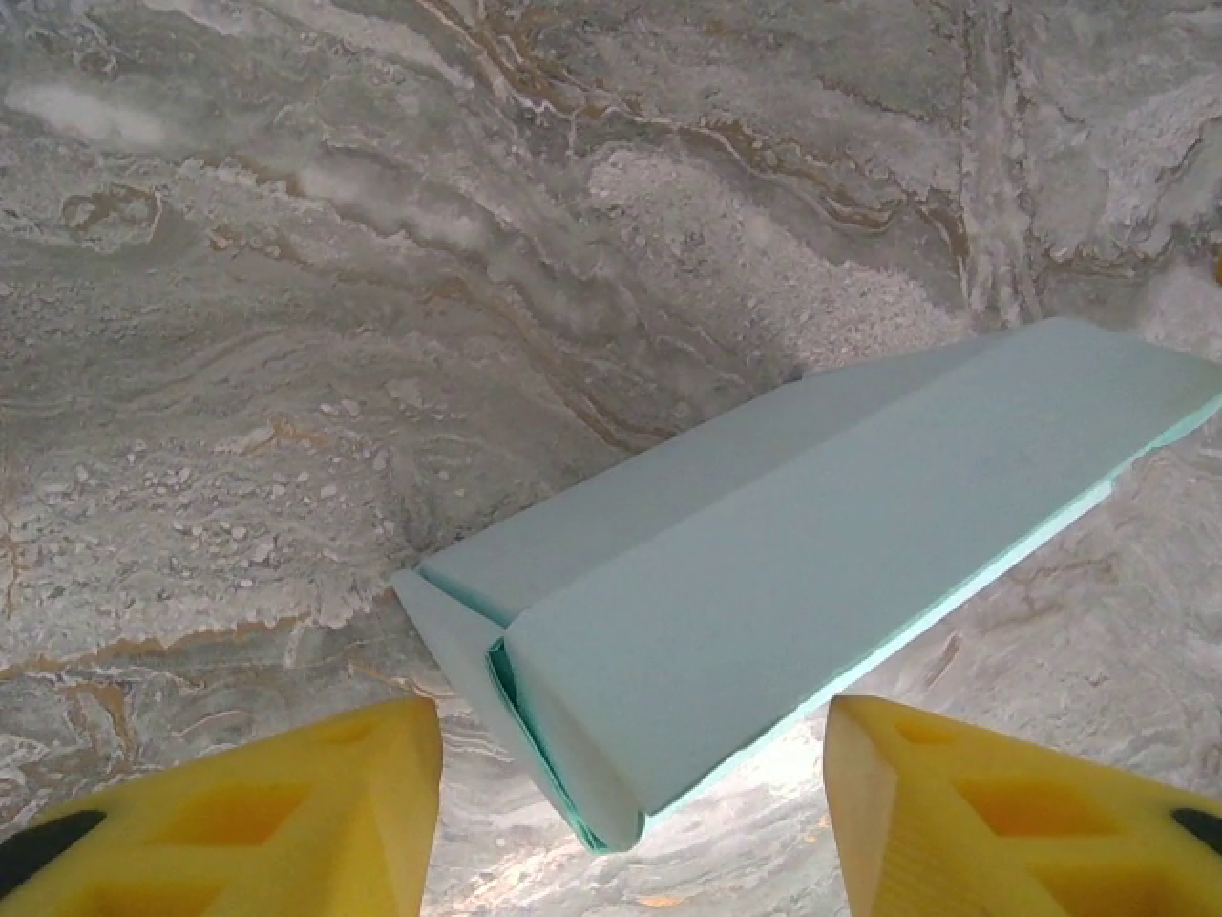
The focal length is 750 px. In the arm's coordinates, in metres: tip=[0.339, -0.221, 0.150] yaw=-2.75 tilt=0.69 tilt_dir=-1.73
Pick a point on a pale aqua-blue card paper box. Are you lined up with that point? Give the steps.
Pale aqua-blue card paper box: at (634, 629)
Going straight down, the gripper lands at: (595, 721)
Offset right in the picture ≈ 0.011 m
Offset up in the picture ≈ 0.012 m
Picture right, in the arm's axes = (cos(yaw), sin(yaw)) = (cos(-2.75), sin(-2.75)) = (-0.924, -0.382)
Picture up, in the arm's axes = (-sin(yaw), cos(yaw)) = (0.382, -0.924)
Move = offset right × picture right + offset up × picture up = 0.011 × (-0.924, -0.382) + 0.012 × (0.382, -0.924) = (-0.006, -0.015) m
Goal = tip + move = (0.339, -0.221) + (-0.006, -0.015) = (0.333, -0.236) m
Distance to move = √((-0.006)² + (-0.015)²) = 0.016 m
Lined up (within 0.02 m)? 0.016 < 0.02, so yes
